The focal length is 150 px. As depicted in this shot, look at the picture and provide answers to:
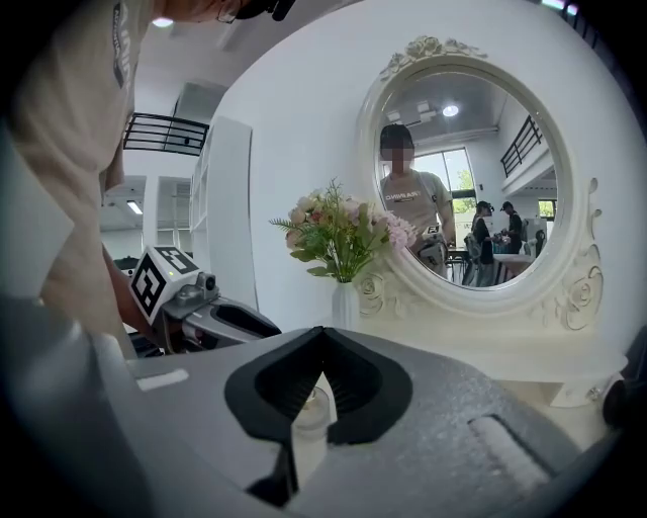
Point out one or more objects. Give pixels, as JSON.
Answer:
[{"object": "jar", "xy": [311, 409]}]

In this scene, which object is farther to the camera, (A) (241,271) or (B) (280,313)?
(A) (241,271)

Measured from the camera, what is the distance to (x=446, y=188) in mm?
269

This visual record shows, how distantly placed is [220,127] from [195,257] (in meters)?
1.09

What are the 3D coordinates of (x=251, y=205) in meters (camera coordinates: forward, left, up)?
(0.846, 0.435, 0.293)

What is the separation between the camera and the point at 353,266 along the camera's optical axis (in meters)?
0.31

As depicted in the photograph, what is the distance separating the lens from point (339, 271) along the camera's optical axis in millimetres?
313

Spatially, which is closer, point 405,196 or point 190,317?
point 190,317

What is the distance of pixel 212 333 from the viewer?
0.12 m

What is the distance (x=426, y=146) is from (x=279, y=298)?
787mm

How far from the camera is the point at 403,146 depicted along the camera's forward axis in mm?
307

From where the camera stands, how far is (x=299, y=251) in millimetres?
311

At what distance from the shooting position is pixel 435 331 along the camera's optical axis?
27.6cm

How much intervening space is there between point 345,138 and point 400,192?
232 mm

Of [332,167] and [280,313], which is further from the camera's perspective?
[280,313]

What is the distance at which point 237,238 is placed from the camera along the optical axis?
811mm

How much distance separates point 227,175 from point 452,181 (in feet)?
3.32

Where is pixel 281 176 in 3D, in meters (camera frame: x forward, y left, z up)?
(0.611, 0.183, 0.340)
